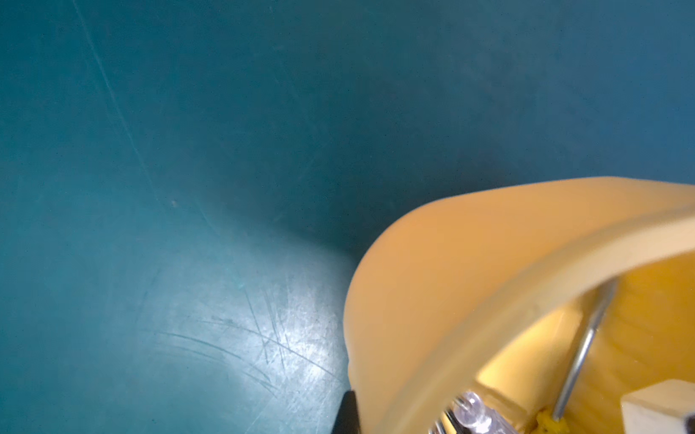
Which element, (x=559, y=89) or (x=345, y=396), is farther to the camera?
(x=559, y=89)

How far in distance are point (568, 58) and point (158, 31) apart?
0.177 metres

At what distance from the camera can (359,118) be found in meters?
0.125

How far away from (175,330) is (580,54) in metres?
0.230

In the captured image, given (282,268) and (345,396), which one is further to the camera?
(282,268)

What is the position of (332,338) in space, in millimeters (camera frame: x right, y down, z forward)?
(-7, 60, 150)

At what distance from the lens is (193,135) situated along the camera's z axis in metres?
0.120

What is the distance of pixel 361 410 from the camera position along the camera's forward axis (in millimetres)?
73

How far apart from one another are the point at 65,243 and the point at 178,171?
5.3 cm

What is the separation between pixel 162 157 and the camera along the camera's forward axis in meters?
0.121

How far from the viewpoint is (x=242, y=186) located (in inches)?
5.00

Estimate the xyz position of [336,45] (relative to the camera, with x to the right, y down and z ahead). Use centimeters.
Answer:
(-0.4, -6.6, 11.7)

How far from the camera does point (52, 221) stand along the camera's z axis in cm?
12.2

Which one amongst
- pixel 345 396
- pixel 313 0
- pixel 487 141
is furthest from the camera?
pixel 487 141

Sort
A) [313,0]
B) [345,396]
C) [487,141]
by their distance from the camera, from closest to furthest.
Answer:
[345,396] → [313,0] → [487,141]

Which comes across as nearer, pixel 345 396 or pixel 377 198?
pixel 345 396

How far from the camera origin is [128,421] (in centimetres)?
14.8

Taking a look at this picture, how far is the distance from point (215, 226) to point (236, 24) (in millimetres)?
77

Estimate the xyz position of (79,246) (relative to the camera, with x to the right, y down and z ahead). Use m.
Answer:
(-0.110, 0.011, 0.125)

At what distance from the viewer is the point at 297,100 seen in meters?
0.121

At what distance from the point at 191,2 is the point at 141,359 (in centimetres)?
14.6

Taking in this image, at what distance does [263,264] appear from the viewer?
5.38 inches
